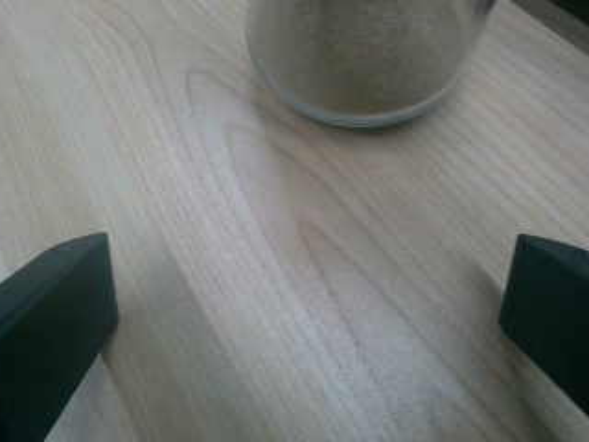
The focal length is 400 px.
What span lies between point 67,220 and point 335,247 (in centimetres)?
8.7

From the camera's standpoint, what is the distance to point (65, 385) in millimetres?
66

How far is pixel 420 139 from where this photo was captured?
15.0 centimetres

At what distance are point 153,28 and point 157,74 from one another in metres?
0.029

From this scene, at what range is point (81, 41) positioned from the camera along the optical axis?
16.5 cm

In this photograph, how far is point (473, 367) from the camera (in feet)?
0.367

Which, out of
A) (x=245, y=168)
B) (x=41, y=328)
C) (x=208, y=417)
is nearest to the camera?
(x=41, y=328)

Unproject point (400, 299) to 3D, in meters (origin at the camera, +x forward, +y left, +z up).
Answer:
(0.120, -0.031, -0.023)

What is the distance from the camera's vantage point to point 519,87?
16.5 centimetres

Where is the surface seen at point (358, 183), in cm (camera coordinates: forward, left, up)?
(13.9, -2.2, 1.3)

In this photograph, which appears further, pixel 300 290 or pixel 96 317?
pixel 300 290

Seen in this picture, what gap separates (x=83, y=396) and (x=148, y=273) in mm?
40

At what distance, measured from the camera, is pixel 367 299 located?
12.0cm

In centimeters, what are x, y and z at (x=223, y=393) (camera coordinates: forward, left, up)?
(10.4, 1.9, -4.5)

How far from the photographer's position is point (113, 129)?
14.4 centimetres

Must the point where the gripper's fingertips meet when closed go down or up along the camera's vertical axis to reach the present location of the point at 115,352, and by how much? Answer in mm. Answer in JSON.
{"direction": "down", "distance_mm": 27}

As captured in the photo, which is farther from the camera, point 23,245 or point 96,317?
point 23,245

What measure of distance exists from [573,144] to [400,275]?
8.8cm

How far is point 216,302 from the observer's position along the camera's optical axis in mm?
116

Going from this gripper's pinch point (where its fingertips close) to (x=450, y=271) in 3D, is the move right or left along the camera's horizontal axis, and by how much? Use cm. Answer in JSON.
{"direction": "right", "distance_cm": 4.5}

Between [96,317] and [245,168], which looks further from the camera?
[245,168]

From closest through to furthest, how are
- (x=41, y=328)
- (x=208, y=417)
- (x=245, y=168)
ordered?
(x=41, y=328) → (x=208, y=417) → (x=245, y=168)

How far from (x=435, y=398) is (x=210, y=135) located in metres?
0.110

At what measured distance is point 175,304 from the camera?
11.4cm

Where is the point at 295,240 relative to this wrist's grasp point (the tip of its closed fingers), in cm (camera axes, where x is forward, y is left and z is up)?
(1.4, 0.2, 0.0)

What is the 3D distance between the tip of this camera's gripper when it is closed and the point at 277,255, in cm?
1.5
